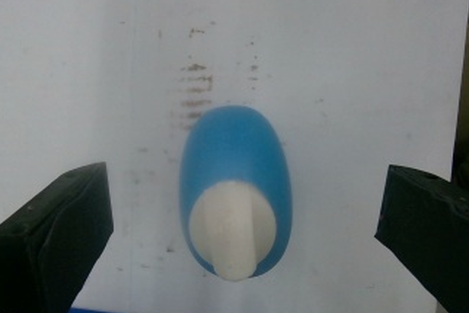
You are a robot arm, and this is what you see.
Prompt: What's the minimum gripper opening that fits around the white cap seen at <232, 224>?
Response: 3.2 cm.

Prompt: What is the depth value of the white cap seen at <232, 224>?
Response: 11.0 cm.

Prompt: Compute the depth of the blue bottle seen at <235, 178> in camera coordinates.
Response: 12.5 cm.

